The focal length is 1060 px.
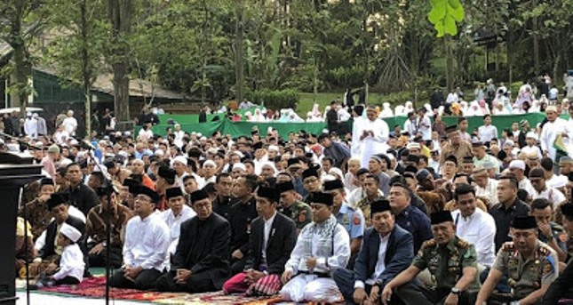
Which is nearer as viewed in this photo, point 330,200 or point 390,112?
point 330,200

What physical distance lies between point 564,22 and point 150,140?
2556 cm

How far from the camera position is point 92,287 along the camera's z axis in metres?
11.4

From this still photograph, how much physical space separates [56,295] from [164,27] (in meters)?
28.7

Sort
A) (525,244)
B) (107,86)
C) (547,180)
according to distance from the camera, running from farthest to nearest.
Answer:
(107,86) > (547,180) > (525,244)

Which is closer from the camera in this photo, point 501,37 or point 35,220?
point 35,220

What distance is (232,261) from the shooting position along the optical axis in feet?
38.0

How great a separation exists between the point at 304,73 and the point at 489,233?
130 feet

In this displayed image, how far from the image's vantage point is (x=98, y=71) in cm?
3756

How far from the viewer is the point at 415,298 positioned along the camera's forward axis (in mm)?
8938

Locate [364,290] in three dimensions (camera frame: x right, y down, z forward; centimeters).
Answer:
(68, 120, 928)

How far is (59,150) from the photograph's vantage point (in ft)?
60.7

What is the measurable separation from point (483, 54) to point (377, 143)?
35695 mm

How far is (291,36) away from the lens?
47781 millimetres

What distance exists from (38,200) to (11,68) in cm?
2032

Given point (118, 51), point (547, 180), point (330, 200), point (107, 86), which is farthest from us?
point (107, 86)

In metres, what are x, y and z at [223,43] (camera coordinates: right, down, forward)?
(-2.76, -4.78, 46.44)

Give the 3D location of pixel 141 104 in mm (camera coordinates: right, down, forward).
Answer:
(-6308, -2090, 46281)

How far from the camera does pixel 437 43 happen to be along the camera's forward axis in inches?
1898

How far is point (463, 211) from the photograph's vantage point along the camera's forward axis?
31.3 ft

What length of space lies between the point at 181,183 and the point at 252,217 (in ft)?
9.32

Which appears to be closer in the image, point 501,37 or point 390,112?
point 390,112

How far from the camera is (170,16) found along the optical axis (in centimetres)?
4191
